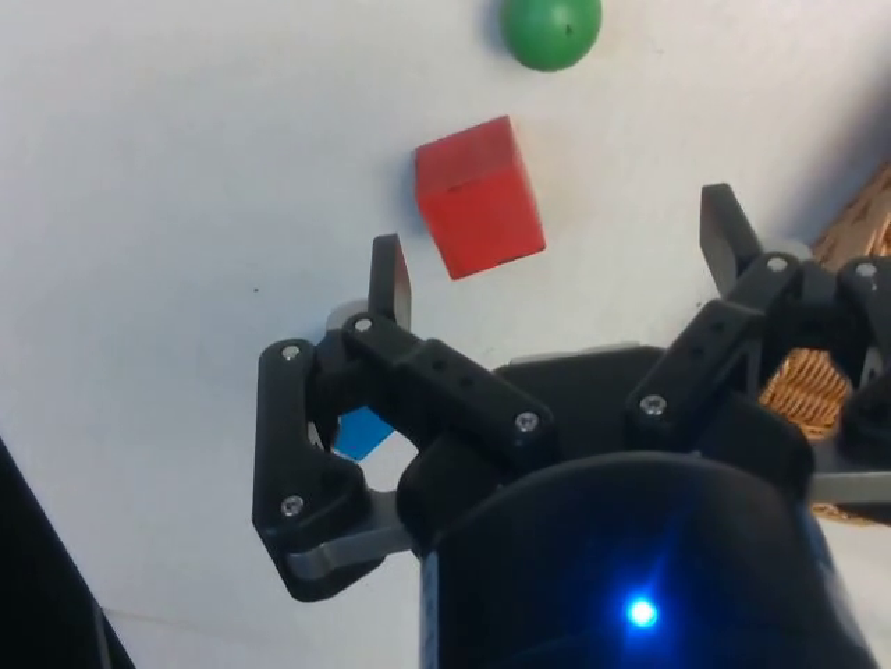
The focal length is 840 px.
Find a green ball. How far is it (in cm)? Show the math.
Position in the image: (549, 34)
Edges: (503, 35), (596, 35)
Apparent span = 596 - 503 = 93 px
Real span ≈ 3.9 cm
Distance = focal length * real span / apparent span = 840 * 3.9 / 93 = 35.2 cm
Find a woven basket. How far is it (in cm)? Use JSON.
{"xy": [805, 390], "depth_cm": 51.0}
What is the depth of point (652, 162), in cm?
43.0
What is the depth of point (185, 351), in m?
0.497
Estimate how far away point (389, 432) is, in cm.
47.3
